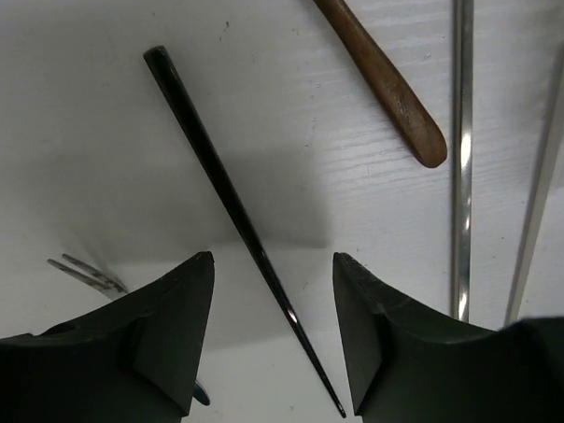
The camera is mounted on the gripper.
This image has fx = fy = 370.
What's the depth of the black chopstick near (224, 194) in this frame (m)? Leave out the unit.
0.139

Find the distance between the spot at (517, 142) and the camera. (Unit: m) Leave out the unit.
0.141

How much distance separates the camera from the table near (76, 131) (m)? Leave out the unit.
0.122

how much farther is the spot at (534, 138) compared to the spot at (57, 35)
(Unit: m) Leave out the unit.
0.033

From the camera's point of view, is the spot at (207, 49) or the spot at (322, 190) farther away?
spot at (322, 190)

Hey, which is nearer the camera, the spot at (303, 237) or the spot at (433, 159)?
spot at (433, 159)

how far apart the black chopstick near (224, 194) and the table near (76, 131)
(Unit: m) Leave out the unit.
0.054

